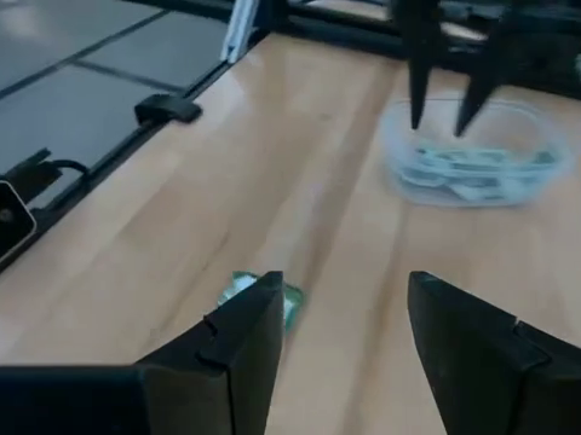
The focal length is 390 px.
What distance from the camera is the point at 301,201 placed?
0.304m

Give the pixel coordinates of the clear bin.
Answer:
[475,160]

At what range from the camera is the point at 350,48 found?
51.4 cm

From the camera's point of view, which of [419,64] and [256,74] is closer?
[419,64]

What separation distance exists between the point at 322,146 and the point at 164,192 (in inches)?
5.61

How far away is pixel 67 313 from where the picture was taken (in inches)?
9.05

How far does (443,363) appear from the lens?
0.273ft

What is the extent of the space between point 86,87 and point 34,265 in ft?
6.786

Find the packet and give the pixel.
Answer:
(292, 302)

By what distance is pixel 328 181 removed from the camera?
32.1 centimetres

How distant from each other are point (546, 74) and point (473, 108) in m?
0.277

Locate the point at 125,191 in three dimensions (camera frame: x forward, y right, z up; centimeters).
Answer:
(30.3, -12.5, 2.0)

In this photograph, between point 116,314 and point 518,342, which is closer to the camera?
point 518,342

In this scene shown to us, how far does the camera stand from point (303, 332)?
0.226 meters

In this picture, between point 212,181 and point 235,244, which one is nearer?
point 235,244

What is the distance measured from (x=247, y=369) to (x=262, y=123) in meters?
0.330

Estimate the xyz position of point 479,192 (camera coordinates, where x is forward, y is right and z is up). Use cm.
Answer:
(30.2, 14.9, 1.9)

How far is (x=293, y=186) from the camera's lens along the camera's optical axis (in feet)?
1.036

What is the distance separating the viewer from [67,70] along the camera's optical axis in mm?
2128
